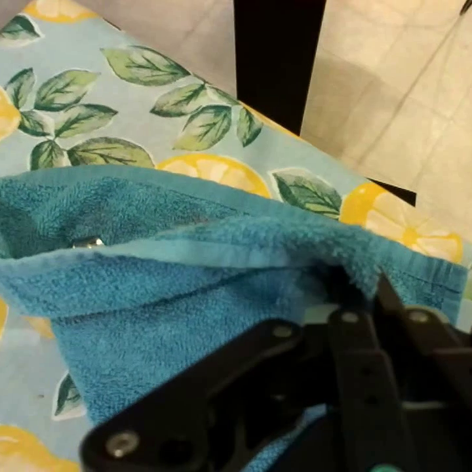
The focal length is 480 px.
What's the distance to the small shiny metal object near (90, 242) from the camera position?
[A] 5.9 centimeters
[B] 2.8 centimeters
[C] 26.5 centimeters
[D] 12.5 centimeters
[C]
